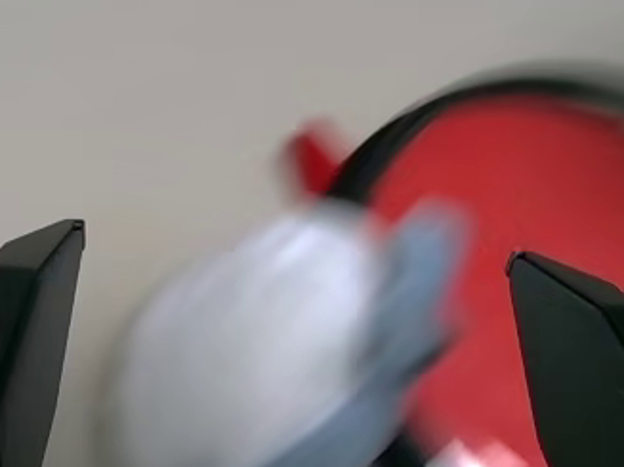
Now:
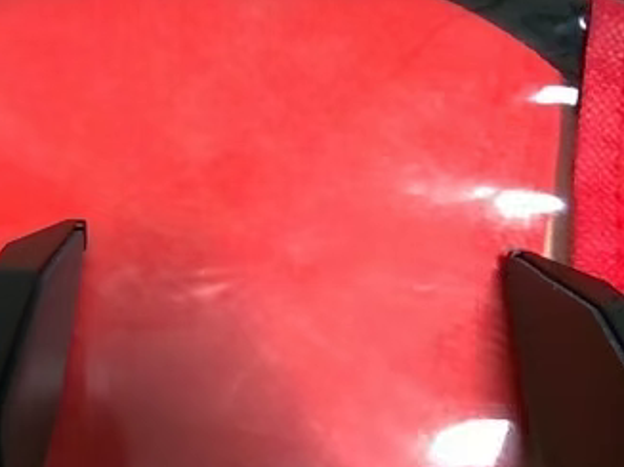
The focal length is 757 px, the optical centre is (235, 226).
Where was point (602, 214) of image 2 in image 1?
out of view
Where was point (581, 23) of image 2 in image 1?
out of view
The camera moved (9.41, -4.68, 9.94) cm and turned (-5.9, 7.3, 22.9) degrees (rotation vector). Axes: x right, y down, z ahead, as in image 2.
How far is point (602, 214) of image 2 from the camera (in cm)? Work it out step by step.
In image 1: out of view, so can't triangulate
Estimated depth ≈ 13.4 cm
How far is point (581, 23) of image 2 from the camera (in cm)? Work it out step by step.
In image 1: out of view, so can't triangulate
Estimated depth ≈ 14.6 cm
